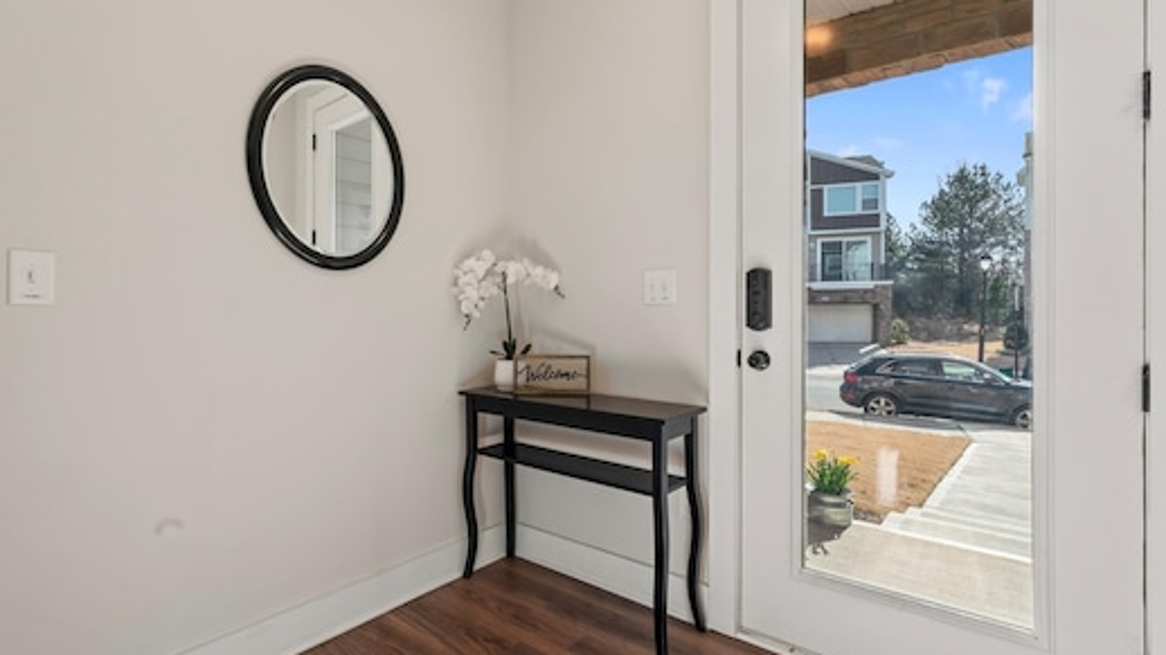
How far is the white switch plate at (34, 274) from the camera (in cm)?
140.6
